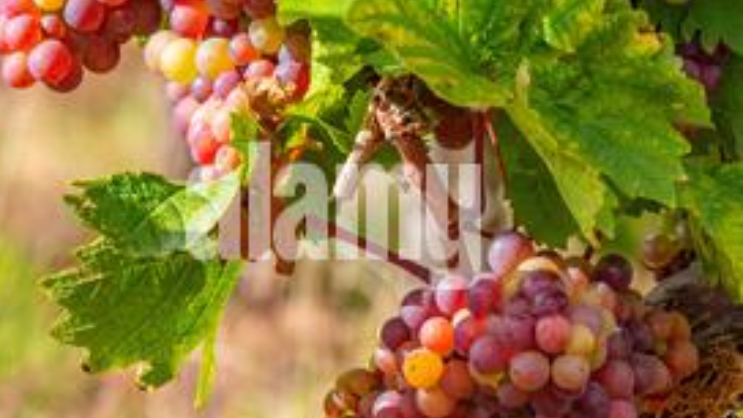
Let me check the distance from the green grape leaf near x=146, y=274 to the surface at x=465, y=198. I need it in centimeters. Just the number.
13.5
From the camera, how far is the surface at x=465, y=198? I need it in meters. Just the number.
1.385
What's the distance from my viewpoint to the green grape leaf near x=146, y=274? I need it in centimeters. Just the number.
136.0
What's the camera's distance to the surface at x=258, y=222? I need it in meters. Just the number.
1.355
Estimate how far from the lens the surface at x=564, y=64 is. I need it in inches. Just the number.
49.9
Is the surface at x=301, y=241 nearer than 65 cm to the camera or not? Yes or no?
No
